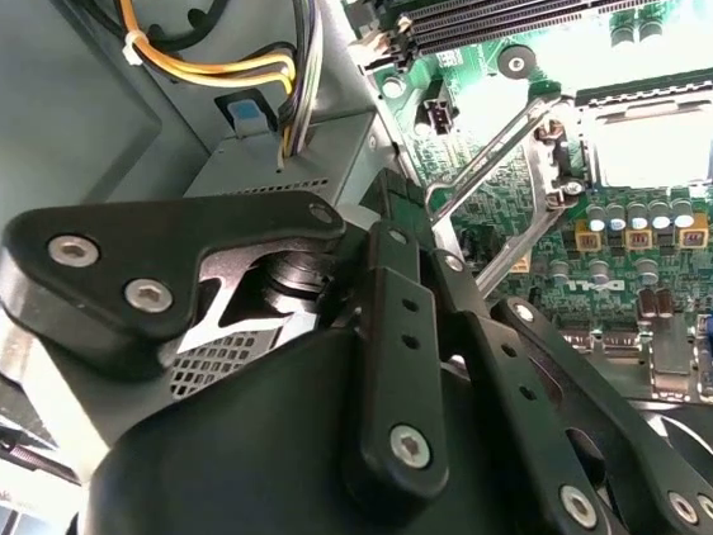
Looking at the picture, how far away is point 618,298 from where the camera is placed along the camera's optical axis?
236 millimetres

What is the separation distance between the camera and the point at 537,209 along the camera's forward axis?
19.9 centimetres

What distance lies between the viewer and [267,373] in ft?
0.245

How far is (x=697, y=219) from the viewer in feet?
0.594

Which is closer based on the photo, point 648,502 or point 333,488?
point 333,488

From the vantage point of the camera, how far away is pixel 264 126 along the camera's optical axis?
22.4 cm

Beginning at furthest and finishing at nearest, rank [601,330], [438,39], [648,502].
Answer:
[601,330] → [438,39] → [648,502]

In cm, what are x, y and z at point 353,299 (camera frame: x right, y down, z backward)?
(-0.1, 0.7, -10.8)

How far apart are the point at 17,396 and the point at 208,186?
0.477ft

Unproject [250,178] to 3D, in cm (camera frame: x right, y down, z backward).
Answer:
(-4.4, -3.7, -20.7)

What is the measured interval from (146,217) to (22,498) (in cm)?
13.0

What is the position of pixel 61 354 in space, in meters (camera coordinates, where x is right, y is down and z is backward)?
(-0.042, 0.012, -0.072)

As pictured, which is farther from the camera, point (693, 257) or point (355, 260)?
point (693, 257)

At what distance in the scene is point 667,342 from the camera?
222 millimetres

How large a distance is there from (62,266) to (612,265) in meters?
0.214

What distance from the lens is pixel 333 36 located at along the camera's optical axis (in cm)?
18.0

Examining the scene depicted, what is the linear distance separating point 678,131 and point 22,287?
175mm

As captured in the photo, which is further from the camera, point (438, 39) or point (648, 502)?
point (438, 39)

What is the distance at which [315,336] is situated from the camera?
8.7 centimetres

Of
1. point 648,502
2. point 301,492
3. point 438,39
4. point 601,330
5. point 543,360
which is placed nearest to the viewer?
point 301,492

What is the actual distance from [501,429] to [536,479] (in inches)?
0.44

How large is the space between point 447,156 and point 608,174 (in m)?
0.059

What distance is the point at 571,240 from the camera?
0.704 ft
